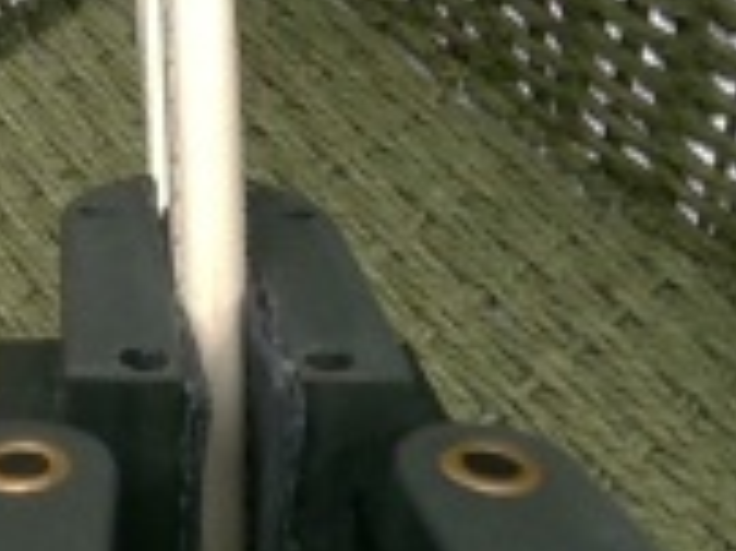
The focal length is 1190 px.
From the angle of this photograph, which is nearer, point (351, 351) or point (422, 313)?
point (351, 351)

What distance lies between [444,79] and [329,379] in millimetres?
251

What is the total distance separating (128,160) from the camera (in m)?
0.314

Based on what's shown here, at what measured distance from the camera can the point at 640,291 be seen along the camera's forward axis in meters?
0.289

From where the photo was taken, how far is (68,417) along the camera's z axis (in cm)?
7.9

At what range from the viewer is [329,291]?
0.093 m

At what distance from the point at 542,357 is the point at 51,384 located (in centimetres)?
20.3

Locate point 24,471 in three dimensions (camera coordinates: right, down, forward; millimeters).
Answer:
(-21, 12, 72)

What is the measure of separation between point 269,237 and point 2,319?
0.674ft

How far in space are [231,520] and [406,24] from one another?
0.830ft

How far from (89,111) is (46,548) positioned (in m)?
0.274

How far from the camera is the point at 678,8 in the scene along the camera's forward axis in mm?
241

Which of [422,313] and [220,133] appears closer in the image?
[220,133]

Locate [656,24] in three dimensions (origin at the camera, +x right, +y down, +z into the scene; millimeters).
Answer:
(54, -50, 250)

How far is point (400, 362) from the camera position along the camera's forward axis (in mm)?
84

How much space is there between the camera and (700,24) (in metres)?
0.240

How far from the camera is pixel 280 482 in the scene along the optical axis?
0.273 feet

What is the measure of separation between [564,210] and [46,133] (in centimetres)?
13.7

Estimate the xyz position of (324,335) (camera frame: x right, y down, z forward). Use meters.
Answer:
(-0.003, 0.004, 0.086)

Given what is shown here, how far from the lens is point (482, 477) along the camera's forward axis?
0.077 meters

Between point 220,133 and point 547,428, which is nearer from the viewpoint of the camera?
point 220,133
